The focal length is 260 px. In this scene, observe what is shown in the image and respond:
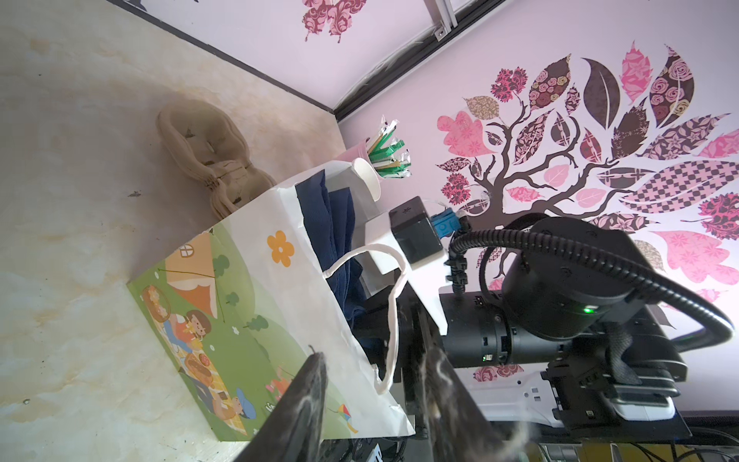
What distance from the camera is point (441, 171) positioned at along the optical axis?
0.779 m

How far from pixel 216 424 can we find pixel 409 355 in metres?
0.269

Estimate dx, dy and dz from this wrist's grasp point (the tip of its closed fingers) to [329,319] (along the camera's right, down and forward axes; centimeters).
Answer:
(-3.1, 1.7, 9.4)

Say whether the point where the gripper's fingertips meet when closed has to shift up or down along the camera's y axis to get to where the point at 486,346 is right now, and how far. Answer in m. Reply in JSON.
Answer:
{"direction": "down", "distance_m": 0.039}

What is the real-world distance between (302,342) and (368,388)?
61 millimetres

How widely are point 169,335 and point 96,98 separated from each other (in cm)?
29.7

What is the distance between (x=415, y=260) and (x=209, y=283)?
19.1cm

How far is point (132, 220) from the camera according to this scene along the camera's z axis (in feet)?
1.043

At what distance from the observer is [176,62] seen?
44.0 centimetres

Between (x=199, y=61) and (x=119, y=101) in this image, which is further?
(x=199, y=61)

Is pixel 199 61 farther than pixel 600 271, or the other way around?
pixel 199 61

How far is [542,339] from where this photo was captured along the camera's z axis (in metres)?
0.195

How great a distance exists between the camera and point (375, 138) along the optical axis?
58.4 cm

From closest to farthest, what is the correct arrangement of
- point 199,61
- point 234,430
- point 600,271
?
point 600,271 < point 234,430 < point 199,61

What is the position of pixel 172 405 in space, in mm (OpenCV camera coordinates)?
(-228, 196, 291)

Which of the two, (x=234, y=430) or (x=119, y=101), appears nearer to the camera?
(x=234, y=430)

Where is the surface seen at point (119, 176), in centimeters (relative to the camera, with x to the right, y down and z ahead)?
(-31.8, -5.1, 32.2)

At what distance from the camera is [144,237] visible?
321mm

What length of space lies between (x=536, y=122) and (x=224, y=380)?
0.794 meters

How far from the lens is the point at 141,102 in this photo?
0.371 metres

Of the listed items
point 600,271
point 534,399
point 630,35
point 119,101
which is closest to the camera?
point 600,271

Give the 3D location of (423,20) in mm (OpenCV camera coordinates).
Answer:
(139, -515, 712)

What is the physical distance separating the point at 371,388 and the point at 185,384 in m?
0.255

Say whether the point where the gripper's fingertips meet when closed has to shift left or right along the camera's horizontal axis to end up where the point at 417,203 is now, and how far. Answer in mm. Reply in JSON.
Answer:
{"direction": "right", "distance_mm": 31}

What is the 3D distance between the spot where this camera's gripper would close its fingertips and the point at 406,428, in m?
0.153

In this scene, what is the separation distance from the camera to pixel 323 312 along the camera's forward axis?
18.8cm

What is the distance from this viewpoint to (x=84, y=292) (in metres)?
0.265
